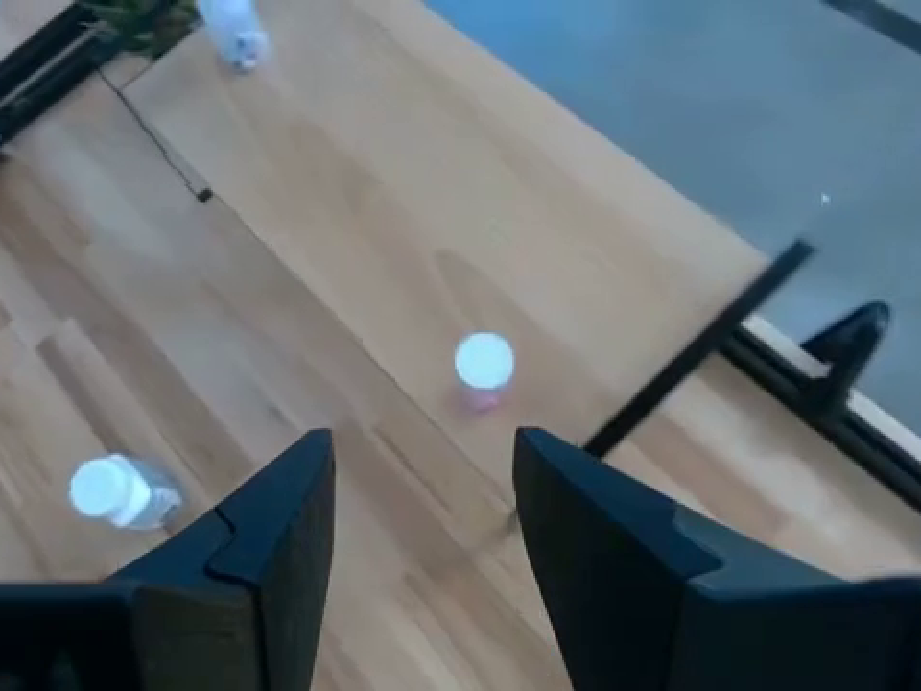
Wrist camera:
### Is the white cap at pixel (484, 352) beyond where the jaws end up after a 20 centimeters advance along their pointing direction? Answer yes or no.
No.

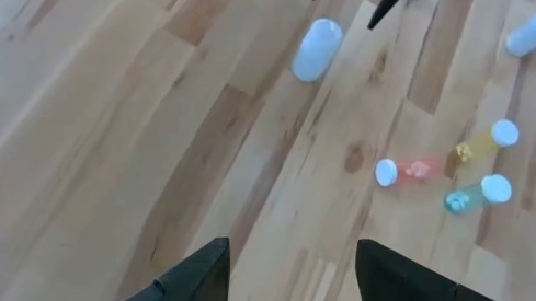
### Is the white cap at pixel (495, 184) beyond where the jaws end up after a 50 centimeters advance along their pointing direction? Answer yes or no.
No.

